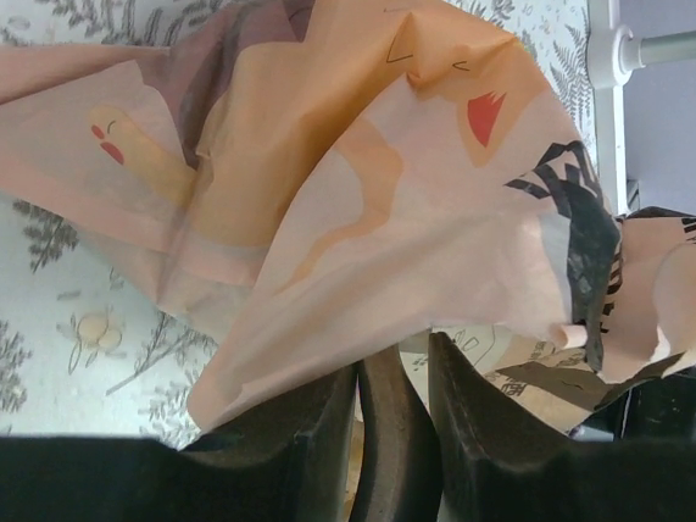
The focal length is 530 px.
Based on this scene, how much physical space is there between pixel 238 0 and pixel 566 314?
186mm

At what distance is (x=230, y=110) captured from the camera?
148 mm

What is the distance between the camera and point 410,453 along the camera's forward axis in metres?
0.099

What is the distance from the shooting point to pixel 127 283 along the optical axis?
0.198 m

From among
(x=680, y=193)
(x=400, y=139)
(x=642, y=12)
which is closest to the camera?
(x=400, y=139)

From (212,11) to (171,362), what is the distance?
13.9 centimetres

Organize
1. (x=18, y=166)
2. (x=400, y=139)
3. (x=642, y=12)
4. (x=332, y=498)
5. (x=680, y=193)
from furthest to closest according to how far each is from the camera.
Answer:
(x=680, y=193) → (x=642, y=12) → (x=18, y=166) → (x=400, y=139) → (x=332, y=498)

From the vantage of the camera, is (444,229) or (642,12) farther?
(642,12)

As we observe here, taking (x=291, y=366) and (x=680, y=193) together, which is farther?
(x=680, y=193)

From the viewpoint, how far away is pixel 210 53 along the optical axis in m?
0.183

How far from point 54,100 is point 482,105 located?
12.6 centimetres

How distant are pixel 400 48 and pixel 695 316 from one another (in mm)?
101

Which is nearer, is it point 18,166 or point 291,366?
point 291,366

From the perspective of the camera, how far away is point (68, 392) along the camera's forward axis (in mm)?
188

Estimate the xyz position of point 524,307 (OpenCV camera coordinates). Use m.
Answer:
(0.035, 0.009, 0.100)

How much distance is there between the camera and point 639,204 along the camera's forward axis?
66.2cm

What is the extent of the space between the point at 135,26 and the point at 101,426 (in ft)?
0.469

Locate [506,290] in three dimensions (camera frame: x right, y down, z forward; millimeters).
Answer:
(31, 6, 101)

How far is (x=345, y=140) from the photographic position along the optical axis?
0.413 feet

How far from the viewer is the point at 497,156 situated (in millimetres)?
114

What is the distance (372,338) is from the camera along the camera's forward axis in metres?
0.102

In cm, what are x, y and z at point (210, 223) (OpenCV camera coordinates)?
(-3.8, -1.0, 15.2)

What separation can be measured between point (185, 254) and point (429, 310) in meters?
0.087
